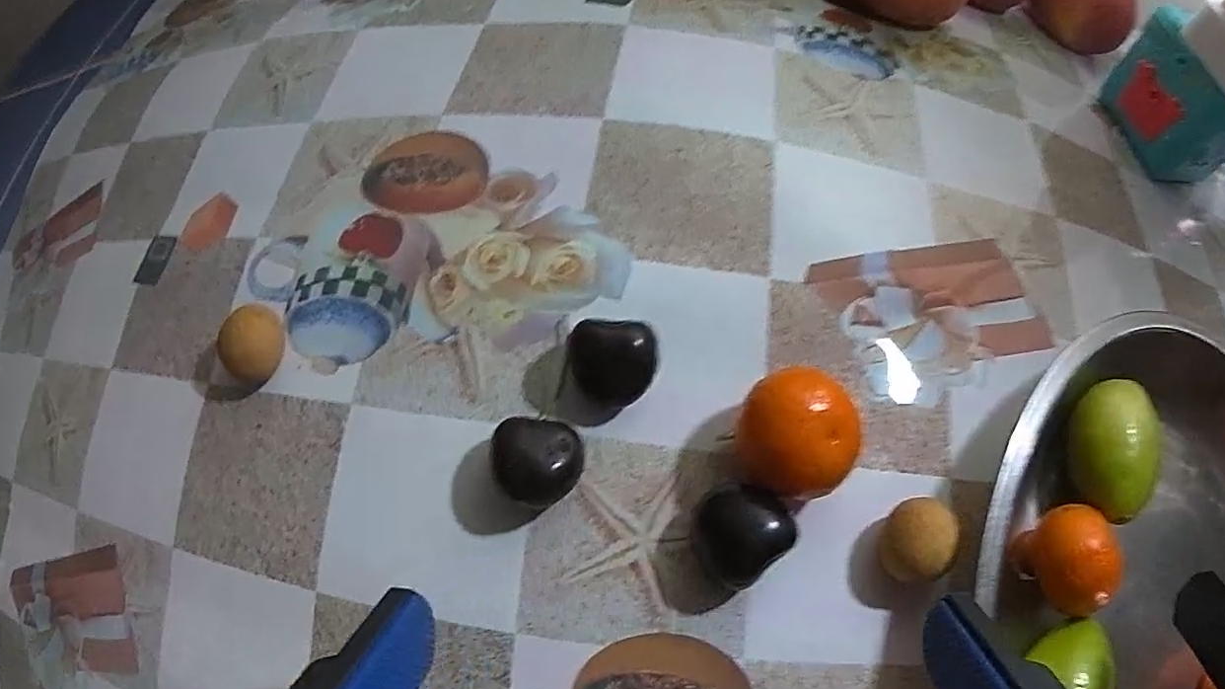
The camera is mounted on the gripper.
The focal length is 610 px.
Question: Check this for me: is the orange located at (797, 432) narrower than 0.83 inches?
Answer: No.

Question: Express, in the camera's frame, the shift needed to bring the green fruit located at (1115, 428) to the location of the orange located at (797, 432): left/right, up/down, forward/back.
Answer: 4.6 inches to the left; 0.0 inches down; 0.3 inches back.

